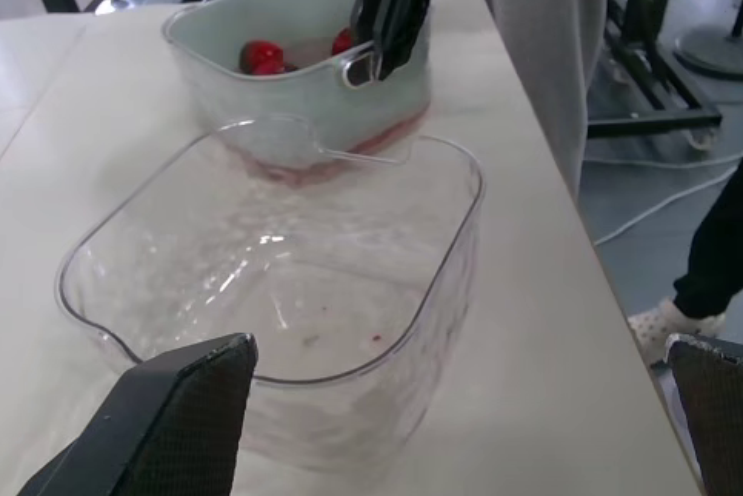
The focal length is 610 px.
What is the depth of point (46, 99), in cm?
50.3
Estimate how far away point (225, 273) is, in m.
0.336
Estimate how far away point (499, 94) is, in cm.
47.1
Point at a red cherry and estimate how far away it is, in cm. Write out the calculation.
Location: (257, 53)
Opposite edges: (240, 56), (282, 56)
Size in the image = 282 - 240 = 42 px
True size ≈ 3.2 cm
Depth = focal length × true size / size in the image = 610 × 3.2 / 42 = 46.5 cm
